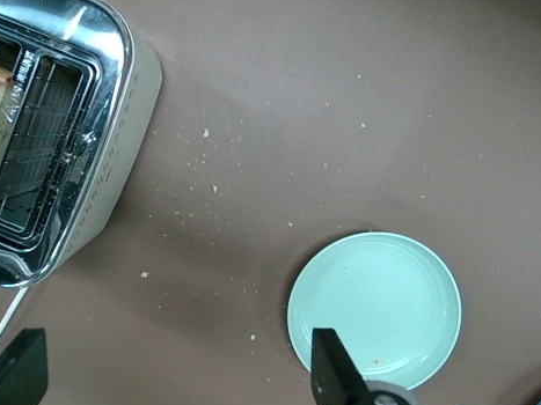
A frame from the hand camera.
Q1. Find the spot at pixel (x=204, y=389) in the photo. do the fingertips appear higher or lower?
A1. higher

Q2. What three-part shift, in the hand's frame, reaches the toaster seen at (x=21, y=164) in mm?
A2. left 152 mm, up 46 mm, forward 226 mm

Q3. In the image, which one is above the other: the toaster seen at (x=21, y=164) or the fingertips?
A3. the toaster seen at (x=21, y=164)

